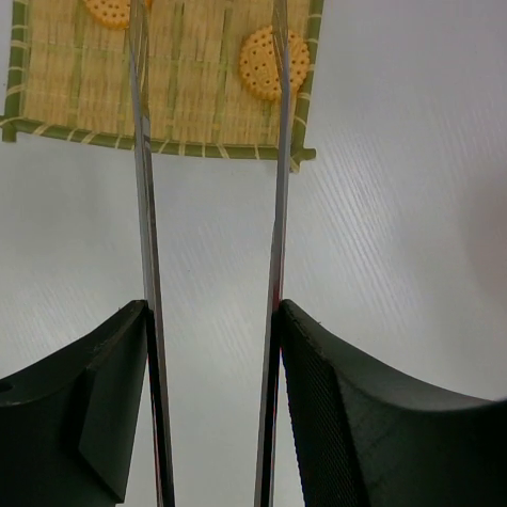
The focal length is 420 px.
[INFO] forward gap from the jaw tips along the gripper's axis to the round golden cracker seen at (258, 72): 19.7cm
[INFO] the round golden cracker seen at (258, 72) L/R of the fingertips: Right
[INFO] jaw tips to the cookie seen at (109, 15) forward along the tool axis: 22.2cm
